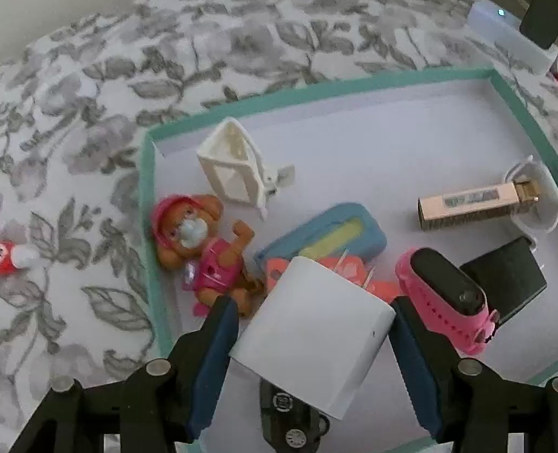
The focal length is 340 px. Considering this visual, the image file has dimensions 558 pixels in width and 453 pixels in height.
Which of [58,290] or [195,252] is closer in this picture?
[195,252]

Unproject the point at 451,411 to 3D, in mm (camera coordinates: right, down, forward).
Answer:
(38, 42, 60)

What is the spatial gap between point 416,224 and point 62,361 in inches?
10.25

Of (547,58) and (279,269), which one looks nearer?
(279,269)

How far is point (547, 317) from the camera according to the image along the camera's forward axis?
0.16 metres

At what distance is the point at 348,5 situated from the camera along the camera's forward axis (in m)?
0.31

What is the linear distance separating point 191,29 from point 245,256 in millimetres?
265

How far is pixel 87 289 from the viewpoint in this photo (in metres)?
0.20

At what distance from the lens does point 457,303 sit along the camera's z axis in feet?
0.43

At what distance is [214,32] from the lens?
0.924 ft

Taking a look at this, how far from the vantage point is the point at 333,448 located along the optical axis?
0.15 m

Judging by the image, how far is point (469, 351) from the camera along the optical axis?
0.14 meters

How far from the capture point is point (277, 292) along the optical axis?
104 millimetres

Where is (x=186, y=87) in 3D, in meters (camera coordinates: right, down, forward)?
(-0.084, -0.121, 0.269)

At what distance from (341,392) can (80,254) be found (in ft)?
0.69

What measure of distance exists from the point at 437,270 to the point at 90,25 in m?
0.50

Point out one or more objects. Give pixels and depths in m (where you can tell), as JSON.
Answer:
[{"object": "black toy car", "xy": [293, 429], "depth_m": 0.134}, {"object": "white cube-shaped block", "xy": [315, 334], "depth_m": 0.096}, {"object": "black adapter", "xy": [508, 274], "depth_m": 0.153}, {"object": "pink band", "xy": [442, 296]}, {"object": "teal-rimmed tray", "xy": [312, 90], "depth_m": 0.219}, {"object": "gold tube", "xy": [475, 209], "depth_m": 0.169}]

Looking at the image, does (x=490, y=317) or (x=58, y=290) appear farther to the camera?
(x=58, y=290)
